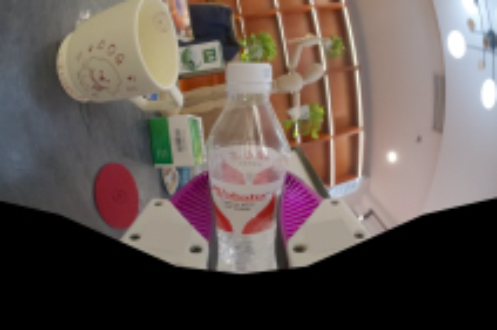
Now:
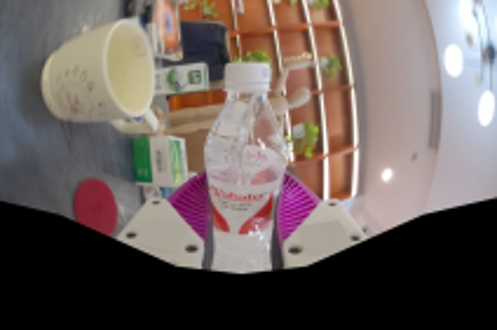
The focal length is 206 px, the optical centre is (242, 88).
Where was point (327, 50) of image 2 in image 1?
[330, 31]
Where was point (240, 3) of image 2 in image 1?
out of view
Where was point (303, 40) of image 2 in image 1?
[307, 22]
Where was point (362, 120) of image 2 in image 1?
[366, 101]
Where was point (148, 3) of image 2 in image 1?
out of view
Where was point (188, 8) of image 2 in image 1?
out of view
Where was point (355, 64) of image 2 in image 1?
[358, 45]
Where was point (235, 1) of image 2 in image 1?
out of view
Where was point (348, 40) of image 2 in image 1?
[351, 22]
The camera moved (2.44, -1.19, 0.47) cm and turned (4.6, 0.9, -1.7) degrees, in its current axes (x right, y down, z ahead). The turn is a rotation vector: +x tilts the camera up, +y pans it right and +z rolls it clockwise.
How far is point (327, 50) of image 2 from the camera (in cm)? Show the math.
Match in image 1: (330, 31)
Lens distortion: too large to triangulate
Depth by eye ≈ 245.7 cm
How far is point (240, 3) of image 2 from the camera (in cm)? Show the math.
Match in image 1: out of view, so can't triangulate
Depth by eye ≈ 235.6 cm
